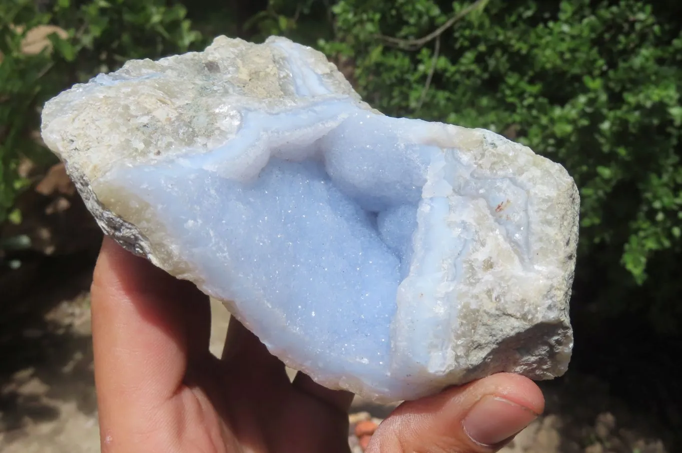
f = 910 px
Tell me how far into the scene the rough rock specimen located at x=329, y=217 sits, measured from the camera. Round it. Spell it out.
twenty-one centimetres
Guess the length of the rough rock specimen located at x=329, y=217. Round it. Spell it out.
twelve centimetres
